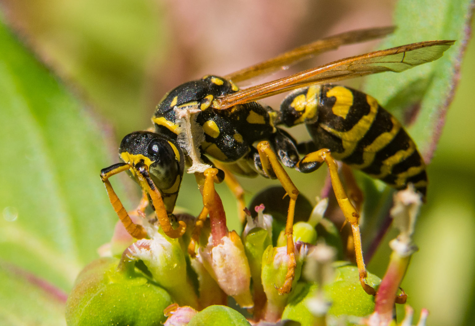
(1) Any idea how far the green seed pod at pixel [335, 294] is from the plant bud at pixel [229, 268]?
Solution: 4 mm
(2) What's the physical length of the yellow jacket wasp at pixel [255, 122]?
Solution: 17 mm
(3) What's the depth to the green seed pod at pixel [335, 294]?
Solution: 30 mm
